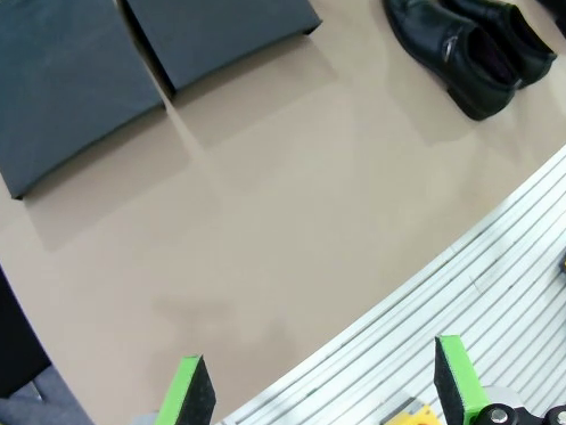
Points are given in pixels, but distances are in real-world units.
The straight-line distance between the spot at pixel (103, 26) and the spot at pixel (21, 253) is 29.6 cm.
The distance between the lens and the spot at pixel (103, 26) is 43.3 cm.
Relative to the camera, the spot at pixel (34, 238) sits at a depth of 46.2 cm.
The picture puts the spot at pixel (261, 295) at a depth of 49.0 cm.
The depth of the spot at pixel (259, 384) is 46.6 cm.
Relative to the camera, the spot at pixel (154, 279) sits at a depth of 47.6 cm.
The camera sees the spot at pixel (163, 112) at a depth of 51.9 cm.
